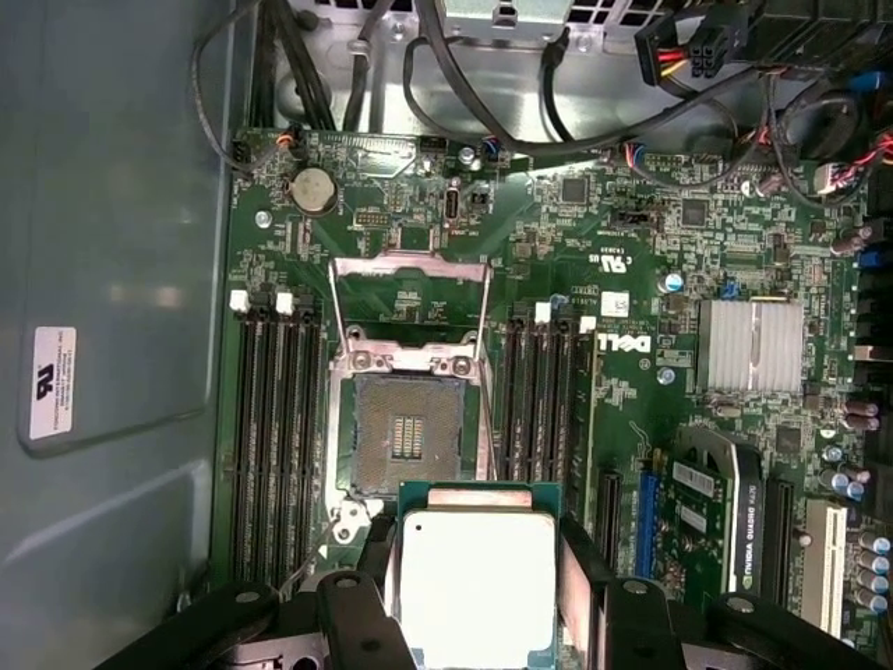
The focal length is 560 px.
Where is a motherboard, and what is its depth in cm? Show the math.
Location: (451, 310)
Endpoints: (222, 353), (874, 413)
Apparent size = √((874 - 222)² + (413 - 353)²) = 655 px
Physical size ≈ 30.6 cm
Depth = focal length · physical size / apparent size = 560 · 30.6 / 655 = 26.2 cm
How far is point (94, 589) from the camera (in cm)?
17.7
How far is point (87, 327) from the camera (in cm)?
16.4
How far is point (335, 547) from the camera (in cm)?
26.2
